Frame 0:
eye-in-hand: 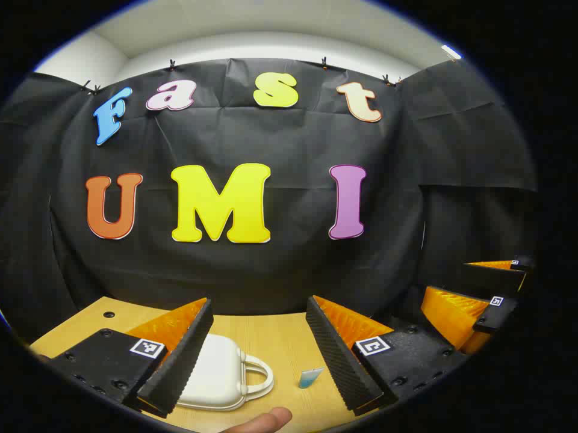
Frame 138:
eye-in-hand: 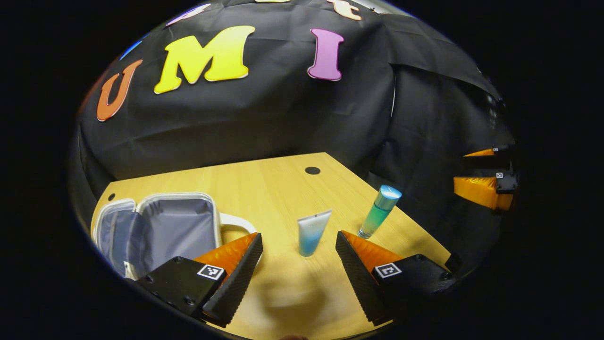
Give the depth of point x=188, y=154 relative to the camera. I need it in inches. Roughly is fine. It's 16 in away.
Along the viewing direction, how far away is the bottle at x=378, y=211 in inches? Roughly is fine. Roughly 8 in from the viewpoint.
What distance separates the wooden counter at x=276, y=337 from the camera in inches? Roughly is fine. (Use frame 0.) I'd estimate 20 in.
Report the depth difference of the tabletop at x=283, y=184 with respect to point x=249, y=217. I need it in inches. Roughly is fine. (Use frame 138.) 5 in farther.
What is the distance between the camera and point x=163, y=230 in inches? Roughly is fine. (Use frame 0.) Roughly 21 in from the viewpoint.
